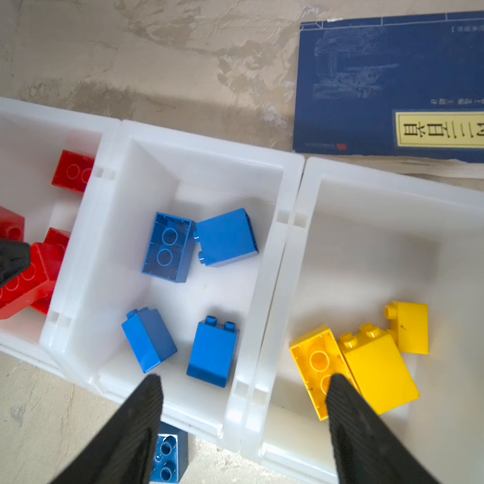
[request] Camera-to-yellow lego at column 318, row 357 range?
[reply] 19.1 centimetres
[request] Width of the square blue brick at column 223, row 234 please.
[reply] 4.0 centimetres
